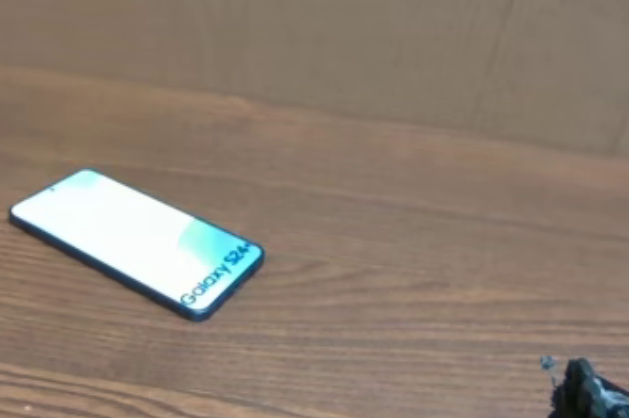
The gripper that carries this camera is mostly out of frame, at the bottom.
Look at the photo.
Please estimate how far the phone at (159, 249) lies ahead of the gripper tips along its pointing axis. No need to be exact. Reply in plain English.
Around 0.26 m forward.
If I wanted my jaws lined up with the phone at (159, 249), how far would I slide sideways? No need to be exact. Reply in plain English.
My estimate is 0.07 m to the left.
